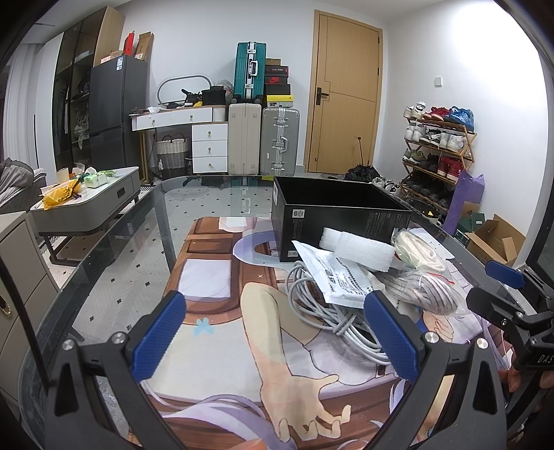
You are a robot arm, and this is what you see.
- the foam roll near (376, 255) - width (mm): 23
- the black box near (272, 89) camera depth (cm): 170.2
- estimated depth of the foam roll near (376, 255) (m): 0.161
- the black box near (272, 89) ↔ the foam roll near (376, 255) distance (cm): 205.2
